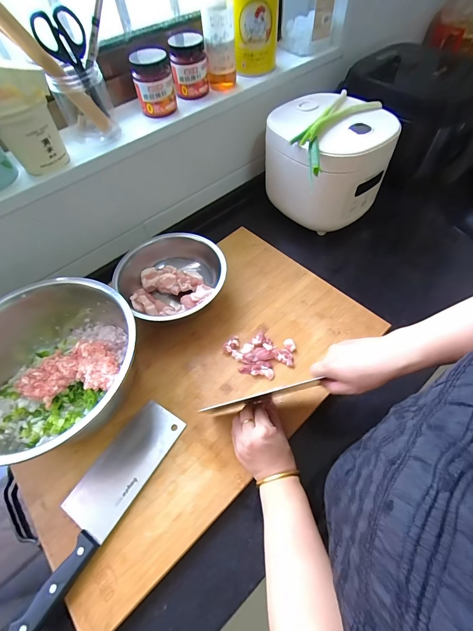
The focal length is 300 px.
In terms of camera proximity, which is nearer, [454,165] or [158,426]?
[158,426]

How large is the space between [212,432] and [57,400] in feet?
0.797

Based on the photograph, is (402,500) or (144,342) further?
(144,342)

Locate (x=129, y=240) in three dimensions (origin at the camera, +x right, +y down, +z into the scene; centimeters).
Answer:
(-23.0, -16.0, 63.4)

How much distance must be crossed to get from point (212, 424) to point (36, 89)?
531 mm

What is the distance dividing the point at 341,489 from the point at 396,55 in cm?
89.2

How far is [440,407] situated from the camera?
201 millimetres

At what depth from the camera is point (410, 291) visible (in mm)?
1070

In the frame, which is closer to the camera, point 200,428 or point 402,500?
point 402,500

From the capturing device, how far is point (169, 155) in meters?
0.648

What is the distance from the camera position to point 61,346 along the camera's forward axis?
0.524m

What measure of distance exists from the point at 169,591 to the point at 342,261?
93.3 centimetres

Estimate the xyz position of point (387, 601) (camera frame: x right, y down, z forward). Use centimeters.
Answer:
(7.5, 14.1, 14.6)

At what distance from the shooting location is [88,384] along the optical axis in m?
0.445

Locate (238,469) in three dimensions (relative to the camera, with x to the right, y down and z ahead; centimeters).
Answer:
(0.3, 21.5, 41.4)

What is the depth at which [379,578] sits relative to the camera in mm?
156

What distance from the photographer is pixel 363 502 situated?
0.215m

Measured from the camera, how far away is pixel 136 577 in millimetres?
357

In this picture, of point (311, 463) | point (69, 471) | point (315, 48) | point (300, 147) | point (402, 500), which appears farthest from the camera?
point (315, 48)

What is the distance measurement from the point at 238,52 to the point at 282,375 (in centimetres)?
64.0

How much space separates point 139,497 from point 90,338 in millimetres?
258

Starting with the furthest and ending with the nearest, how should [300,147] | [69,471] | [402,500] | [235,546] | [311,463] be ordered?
[311,463]
[300,147]
[69,471]
[235,546]
[402,500]

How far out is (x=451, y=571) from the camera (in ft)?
0.422
